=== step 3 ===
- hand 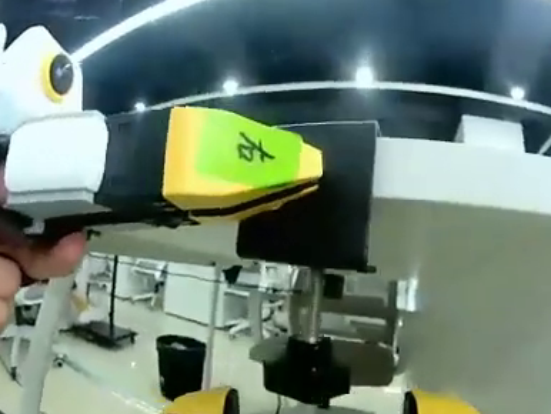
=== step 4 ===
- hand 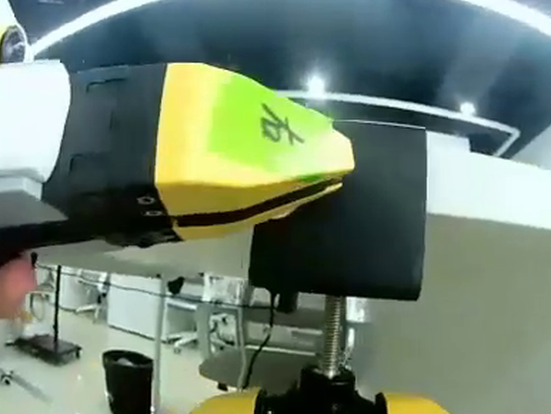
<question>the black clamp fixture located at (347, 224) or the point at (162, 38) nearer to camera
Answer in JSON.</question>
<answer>{"value": "black clamp fixture located at (347, 224)"}</answer>
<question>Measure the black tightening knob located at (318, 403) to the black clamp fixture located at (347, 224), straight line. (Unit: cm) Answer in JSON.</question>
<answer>{"value_cm": 6.1}</answer>
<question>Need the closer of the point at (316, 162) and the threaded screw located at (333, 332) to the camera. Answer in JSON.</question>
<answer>{"value": "point at (316, 162)"}</answer>
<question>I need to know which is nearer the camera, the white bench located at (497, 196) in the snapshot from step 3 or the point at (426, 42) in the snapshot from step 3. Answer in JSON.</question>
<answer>{"value": "white bench located at (497, 196) in the snapshot from step 3"}</answer>
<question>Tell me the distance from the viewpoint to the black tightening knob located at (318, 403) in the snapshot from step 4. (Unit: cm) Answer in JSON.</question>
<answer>{"value_cm": 8.4}</answer>
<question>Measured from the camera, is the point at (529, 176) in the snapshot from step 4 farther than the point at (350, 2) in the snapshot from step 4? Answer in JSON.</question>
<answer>{"value": false}</answer>
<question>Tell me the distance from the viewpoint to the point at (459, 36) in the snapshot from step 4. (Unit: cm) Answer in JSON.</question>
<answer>{"value_cm": 212.6}</answer>
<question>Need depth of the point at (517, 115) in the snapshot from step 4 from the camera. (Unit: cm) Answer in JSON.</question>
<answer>{"value_cm": 281.7}</answer>
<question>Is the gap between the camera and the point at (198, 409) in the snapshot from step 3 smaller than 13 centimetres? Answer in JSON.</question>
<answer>{"value": true}</answer>
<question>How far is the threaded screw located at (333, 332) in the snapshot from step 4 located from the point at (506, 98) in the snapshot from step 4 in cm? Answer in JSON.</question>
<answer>{"value_cm": 393.9}</answer>
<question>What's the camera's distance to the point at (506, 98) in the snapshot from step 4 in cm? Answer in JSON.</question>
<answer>{"value_cm": 265.4}</answer>
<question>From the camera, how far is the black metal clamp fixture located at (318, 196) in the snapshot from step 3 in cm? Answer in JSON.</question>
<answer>{"value_cm": 10.3}</answer>
